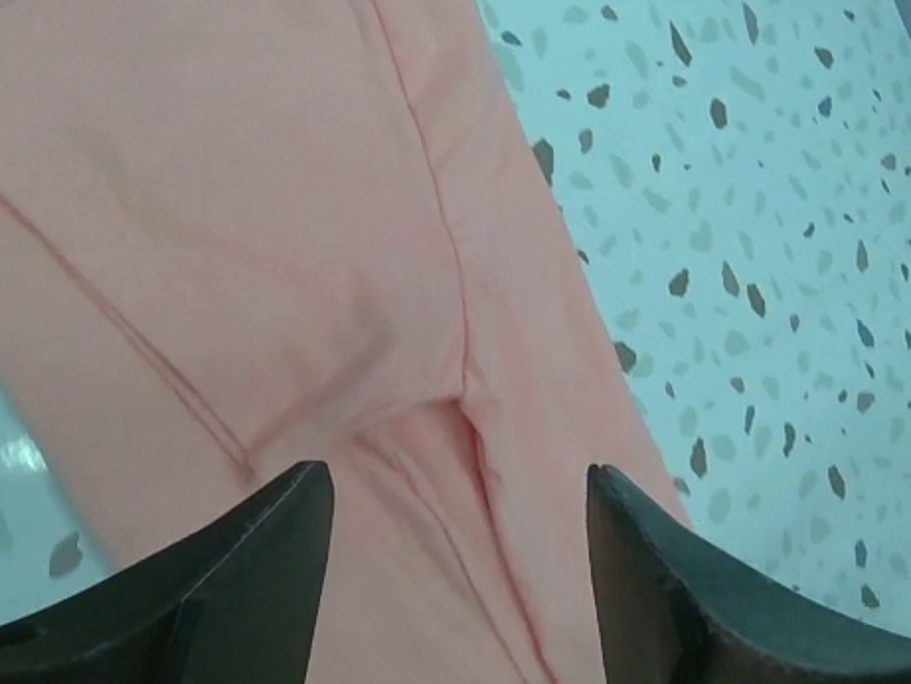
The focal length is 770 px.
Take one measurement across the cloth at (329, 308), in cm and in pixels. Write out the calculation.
True size ≈ 23.7 cm
Opposite edges: (32, 425), (560, 218)
Size in the image = √((560 - 32)² + (425 - 218)²) = 567 px
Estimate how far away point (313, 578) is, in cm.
13.3
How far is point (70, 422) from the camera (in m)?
0.251
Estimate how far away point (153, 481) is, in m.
0.262
